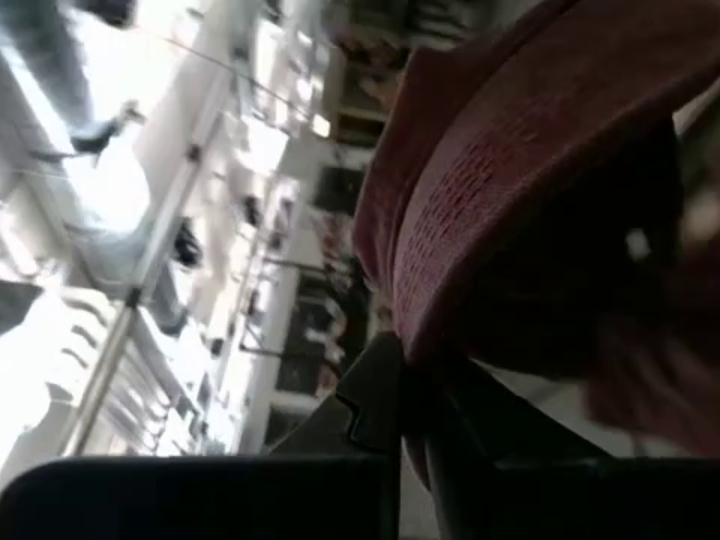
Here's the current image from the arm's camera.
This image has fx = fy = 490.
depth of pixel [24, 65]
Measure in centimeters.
213.3 centimeters
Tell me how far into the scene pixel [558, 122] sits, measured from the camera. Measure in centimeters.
8.3 centimeters
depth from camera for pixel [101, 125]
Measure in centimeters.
270.0 centimeters
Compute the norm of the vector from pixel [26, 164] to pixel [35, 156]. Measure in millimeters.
96 millimeters
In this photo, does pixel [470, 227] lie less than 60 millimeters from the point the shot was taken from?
no
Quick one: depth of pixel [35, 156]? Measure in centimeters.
246.1 centimeters
